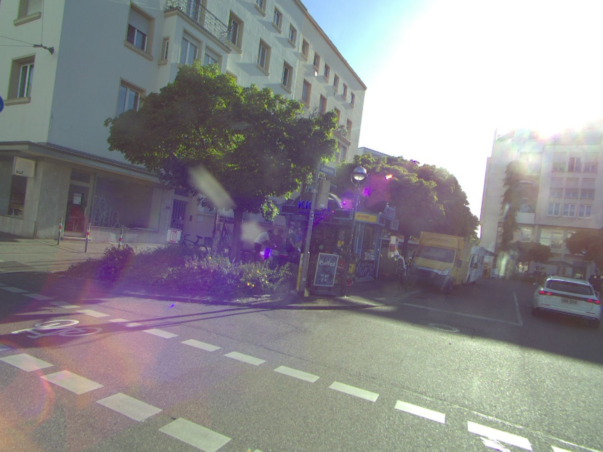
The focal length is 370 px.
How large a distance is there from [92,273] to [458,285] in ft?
59.6

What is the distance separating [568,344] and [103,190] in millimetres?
20889

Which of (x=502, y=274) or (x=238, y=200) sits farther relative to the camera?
(x=502, y=274)

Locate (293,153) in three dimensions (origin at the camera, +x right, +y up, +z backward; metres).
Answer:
(-0.22, 1.71, -9.20)

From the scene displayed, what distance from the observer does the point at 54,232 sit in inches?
555

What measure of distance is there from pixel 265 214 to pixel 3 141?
42.3ft

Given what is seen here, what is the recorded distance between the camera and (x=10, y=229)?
14419 millimetres

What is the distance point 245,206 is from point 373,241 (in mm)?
8777

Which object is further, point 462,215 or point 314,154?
point 462,215

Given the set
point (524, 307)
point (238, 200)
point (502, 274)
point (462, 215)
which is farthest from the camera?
point (502, 274)

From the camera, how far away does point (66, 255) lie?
10890 mm

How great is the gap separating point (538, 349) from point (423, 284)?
1034 cm

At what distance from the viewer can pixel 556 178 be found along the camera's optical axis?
142ft

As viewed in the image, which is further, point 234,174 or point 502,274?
point 502,274

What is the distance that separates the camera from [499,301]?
16737 millimetres

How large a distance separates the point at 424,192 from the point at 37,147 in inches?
663

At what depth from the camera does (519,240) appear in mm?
45442

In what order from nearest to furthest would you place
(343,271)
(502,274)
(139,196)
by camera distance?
(343,271)
(139,196)
(502,274)

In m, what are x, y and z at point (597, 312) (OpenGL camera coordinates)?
(9.23, -2.60, -11.72)

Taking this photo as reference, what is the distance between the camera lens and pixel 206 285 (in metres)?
8.47

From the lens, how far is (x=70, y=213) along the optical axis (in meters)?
17.4

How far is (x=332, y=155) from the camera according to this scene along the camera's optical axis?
10.1m

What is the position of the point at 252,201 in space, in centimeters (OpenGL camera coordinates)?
(-126, 60, -951)
